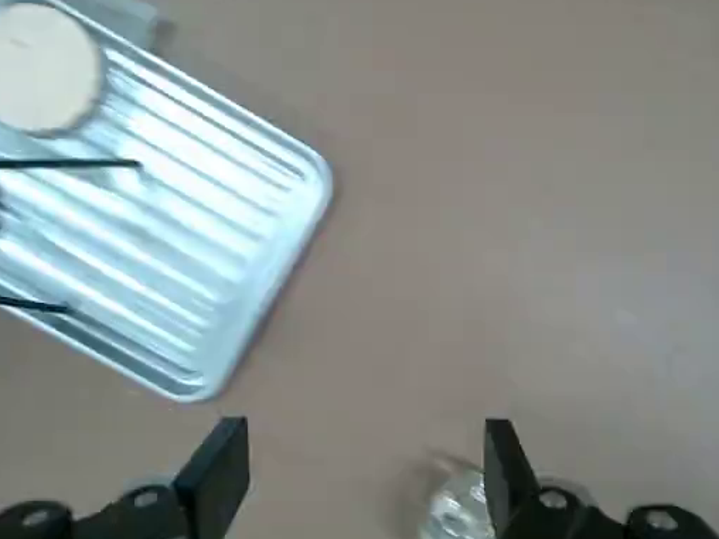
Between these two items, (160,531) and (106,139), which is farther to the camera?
(106,139)

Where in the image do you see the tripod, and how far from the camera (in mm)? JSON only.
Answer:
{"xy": [61, 164], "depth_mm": 390}

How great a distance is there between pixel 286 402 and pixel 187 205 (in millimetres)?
156

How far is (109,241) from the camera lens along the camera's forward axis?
0.393 metres

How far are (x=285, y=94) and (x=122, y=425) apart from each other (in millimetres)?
262

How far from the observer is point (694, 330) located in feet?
1.284

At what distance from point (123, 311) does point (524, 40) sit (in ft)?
1.127

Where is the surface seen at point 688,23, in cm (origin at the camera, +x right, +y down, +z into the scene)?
(24.1, -18.1, 38.0)

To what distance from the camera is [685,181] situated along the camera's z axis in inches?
15.19

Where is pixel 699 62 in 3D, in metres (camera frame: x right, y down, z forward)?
(0.250, -0.152, 0.381)

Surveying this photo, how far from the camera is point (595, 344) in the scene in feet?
1.290

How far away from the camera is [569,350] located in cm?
39.4

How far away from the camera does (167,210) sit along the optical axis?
391 mm

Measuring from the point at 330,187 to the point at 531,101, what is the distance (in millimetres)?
157

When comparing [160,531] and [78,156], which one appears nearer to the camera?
[160,531]

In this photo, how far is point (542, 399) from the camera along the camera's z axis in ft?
1.299

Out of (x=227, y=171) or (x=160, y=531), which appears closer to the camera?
(x=160, y=531)

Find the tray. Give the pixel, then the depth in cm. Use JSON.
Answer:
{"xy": [156, 280], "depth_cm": 39.4}

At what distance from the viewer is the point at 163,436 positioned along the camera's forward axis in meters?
0.402
